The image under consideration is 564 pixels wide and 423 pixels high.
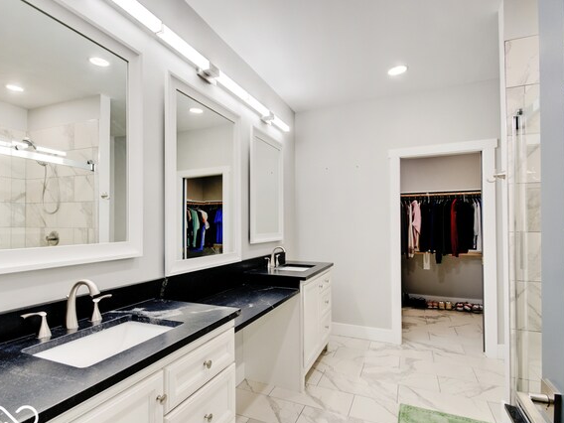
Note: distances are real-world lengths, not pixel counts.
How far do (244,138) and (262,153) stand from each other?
337mm

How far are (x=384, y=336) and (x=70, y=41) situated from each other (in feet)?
11.8

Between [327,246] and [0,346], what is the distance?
3102mm

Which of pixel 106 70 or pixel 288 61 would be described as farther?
pixel 288 61

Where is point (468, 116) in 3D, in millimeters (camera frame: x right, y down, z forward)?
(1889, -959, 3205)

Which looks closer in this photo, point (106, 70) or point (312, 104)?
point (106, 70)

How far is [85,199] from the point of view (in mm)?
1382

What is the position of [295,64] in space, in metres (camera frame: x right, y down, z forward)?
(0.12, -1.32, 2.80)

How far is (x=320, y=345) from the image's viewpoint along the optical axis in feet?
9.13

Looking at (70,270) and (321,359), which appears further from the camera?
(321,359)

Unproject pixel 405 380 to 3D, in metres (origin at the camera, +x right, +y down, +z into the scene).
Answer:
(1.03, 1.42, 2.54)

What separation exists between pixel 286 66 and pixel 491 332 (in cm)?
319

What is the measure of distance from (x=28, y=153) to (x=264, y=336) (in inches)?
79.1

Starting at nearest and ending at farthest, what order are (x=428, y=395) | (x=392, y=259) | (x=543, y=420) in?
(x=543, y=420) → (x=428, y=395) → (x=392, y=259)

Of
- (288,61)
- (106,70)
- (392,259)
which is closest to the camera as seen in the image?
(106,70)

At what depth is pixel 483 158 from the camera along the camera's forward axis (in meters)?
3.12

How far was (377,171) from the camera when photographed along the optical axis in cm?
350

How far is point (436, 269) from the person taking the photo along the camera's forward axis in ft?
16.1

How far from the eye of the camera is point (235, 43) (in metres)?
2.46

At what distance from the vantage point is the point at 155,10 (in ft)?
5.81

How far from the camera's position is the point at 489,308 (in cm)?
299

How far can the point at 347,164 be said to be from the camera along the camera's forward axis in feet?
12.0

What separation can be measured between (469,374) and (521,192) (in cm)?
171
